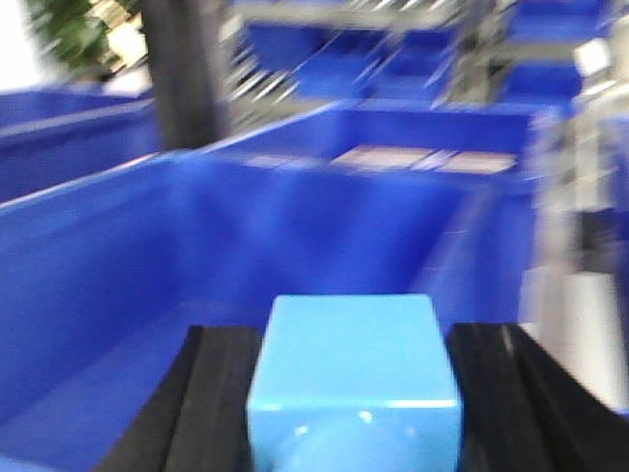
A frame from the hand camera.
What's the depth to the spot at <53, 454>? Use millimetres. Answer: ~474 mm.
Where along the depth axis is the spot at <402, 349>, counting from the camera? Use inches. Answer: ~4 in.
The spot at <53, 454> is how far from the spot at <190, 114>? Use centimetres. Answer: ~55 cm.
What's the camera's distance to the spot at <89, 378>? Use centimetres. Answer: ~56 cm.
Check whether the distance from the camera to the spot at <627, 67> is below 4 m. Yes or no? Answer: Yes.
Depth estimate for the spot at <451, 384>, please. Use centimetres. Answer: ~10 cm.
